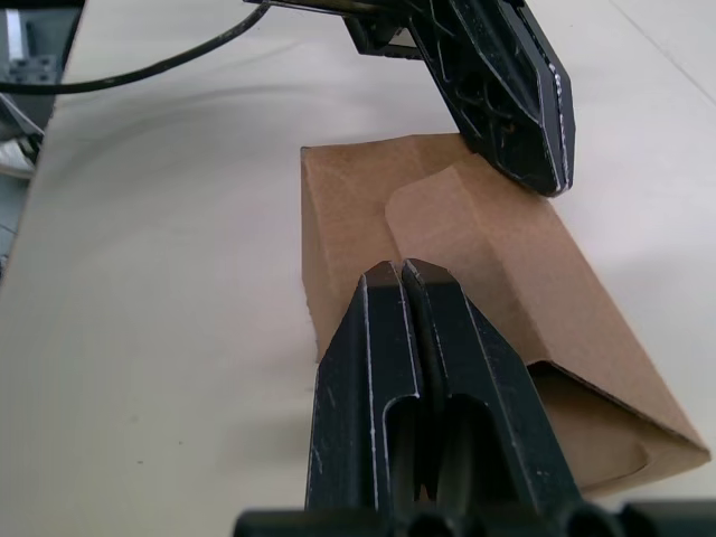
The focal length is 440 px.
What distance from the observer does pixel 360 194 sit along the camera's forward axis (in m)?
0.12

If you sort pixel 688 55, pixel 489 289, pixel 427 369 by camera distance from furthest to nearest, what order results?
pixel 688 55 → pixel 489 289 → pixel 427 369

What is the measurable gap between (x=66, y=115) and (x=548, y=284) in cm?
22.5

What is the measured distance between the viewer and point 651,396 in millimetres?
87

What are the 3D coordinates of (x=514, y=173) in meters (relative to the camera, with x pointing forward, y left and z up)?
(0.117, -0.042, 0.025)

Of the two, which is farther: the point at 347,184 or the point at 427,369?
the point at 347,184

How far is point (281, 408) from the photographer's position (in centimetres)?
13.3

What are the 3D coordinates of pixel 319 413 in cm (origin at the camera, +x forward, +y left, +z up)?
(6.2, 0.6, -2.1)

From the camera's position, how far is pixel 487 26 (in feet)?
0.36

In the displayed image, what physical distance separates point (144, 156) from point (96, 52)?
9.3 centimetres

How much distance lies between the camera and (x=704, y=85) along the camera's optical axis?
268mm

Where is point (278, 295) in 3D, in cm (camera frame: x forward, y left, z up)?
(15.6, 2.9, -1.1)

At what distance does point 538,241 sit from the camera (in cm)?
11.1

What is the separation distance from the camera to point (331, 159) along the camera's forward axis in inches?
5.03

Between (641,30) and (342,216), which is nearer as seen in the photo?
(342,216)

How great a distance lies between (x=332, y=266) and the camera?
0.362ft

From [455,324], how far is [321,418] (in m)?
0.03

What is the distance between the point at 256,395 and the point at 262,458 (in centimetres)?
1.9

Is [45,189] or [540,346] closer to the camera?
[540,346]

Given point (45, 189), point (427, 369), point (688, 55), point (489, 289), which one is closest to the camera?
point (427, 369)

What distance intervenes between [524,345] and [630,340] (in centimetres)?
3.0

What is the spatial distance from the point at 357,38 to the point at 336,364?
11.3 cm

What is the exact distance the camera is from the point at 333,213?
11.9cm
